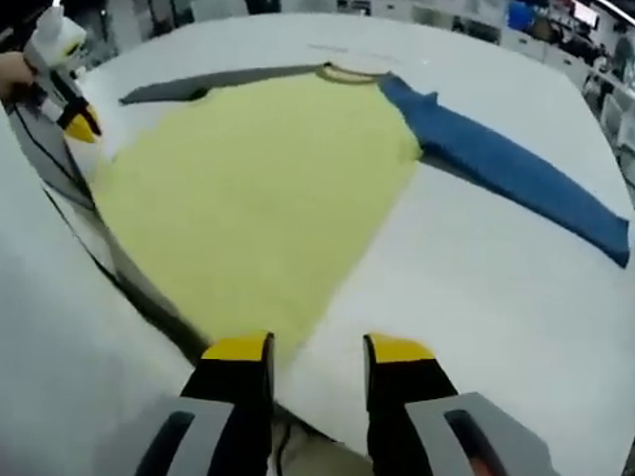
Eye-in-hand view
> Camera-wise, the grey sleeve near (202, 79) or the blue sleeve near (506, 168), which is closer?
The blue sleeve.
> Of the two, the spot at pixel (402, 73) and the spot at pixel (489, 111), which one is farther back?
The spot at pixel (402, 73).
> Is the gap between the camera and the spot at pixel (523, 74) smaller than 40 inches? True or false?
True.
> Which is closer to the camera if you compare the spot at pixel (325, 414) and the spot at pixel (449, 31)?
The spot at pixel (325, 414).
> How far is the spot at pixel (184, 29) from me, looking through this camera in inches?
50 inches.
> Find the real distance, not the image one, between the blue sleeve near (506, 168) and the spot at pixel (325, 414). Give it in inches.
11 inches.
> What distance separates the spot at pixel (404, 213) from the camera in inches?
9 inches.
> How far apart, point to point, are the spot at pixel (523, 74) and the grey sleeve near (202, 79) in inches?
31 inches.
